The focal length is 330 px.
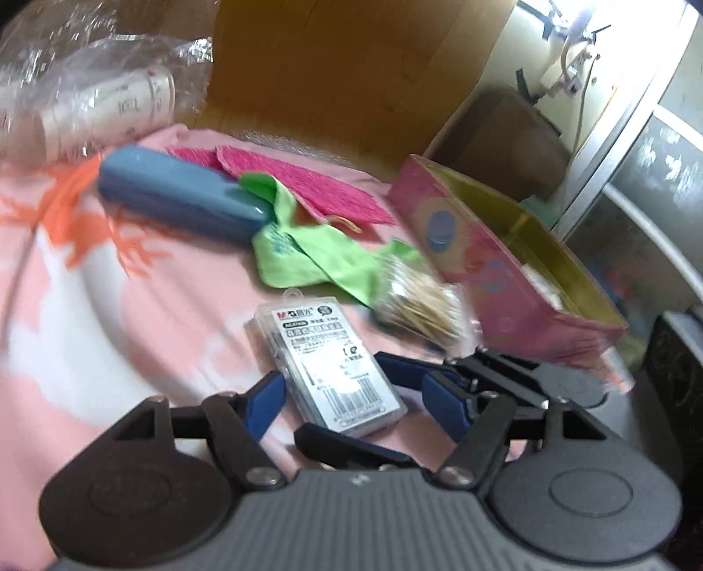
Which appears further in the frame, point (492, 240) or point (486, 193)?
point (486, 193)

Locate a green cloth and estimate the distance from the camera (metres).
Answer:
(308, 259), 0.221 metres

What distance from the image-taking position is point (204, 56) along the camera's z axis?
25.8 centimetres

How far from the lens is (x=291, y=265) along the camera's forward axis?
8.42 inches

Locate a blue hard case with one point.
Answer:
(180,202)

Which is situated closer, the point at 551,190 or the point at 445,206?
the point at 445,206

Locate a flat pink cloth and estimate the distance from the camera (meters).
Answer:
[308, 185], 0.296 meters

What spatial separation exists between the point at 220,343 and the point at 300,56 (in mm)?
349

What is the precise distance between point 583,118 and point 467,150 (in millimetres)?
353

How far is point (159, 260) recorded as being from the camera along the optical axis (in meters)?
0.182

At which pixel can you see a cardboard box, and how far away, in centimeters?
(352, 66), 34.3 centimeters

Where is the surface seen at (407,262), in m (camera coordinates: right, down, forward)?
(0.043, -0.027, 0.271)

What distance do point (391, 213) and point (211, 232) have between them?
0.774 feet

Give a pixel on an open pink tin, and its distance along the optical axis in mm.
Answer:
(483, 264), 284 mm

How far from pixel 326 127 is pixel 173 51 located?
230 millimetres

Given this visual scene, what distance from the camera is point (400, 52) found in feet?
1.110

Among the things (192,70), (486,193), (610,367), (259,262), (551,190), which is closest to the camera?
(259,262)

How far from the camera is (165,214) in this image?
20.3cm

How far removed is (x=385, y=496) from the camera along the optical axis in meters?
0.052

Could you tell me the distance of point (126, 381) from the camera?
0.125 metres

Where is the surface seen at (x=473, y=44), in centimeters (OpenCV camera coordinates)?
(16.7, -35.6, 34.3)

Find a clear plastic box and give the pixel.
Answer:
(334, 365)

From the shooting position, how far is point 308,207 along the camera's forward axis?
0.253 m
